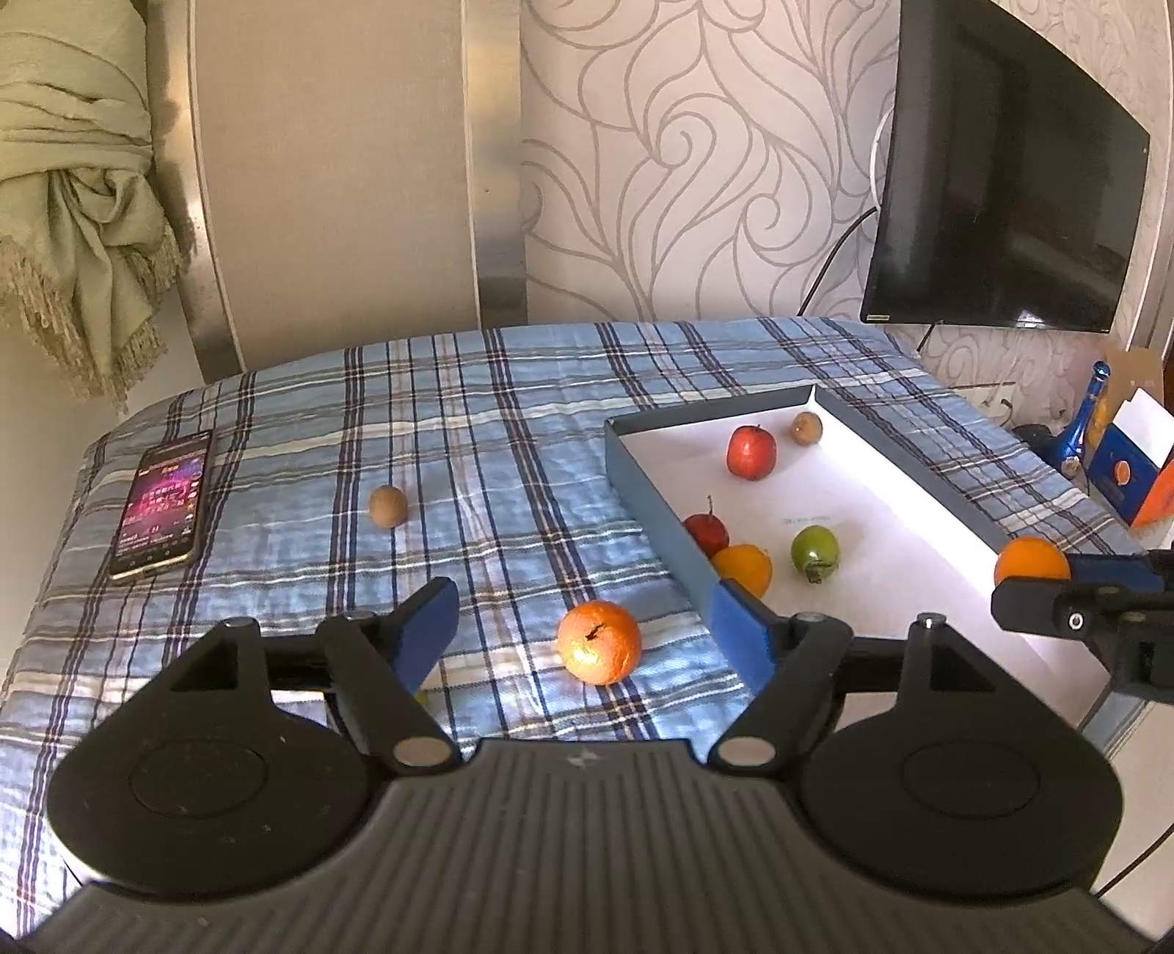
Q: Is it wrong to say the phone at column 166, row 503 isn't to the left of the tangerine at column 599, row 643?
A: yes
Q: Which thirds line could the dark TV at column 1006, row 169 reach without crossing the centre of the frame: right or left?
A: right
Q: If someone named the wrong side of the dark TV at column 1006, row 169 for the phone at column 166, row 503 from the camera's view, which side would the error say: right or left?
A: right
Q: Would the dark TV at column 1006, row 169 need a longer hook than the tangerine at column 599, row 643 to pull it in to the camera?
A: yes
